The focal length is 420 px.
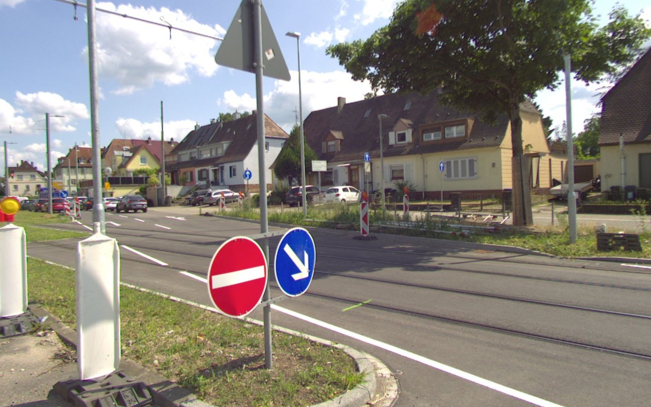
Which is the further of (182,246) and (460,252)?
(182,246)

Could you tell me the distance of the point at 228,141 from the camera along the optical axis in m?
53.4

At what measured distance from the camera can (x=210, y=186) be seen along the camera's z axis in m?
52.9

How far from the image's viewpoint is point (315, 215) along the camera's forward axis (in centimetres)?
1946

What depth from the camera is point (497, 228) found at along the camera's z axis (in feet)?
43.7

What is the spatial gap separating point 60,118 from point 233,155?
61.0ft

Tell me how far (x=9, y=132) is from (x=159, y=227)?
23193 millimetres

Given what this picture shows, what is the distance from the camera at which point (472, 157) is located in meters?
29.0

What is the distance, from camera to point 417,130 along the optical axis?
3357 centimetres

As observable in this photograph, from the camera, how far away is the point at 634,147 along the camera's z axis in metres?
23.2

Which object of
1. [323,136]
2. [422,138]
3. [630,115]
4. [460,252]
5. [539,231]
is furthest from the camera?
[323,136]

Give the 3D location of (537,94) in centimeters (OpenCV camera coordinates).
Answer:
(859, -434, 1751)

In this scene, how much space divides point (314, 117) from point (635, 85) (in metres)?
27.8

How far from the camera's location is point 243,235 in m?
15.3

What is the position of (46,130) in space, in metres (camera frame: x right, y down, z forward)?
(-24.15, -6.15, 35.46)

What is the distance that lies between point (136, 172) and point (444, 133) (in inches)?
2071

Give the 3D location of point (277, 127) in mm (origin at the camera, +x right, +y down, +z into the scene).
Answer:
(-5981, -9248, 52246)

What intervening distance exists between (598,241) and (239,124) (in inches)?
1950

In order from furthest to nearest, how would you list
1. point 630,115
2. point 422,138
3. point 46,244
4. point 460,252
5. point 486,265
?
point 422,138 → point 630,115 → point 46,244 → point 460,252 → point 486,265

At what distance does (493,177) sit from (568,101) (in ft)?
61.3

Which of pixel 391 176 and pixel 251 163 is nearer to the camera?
pixel 391 176

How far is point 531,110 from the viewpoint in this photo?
3147 cm

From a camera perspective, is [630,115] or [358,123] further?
[358,123]
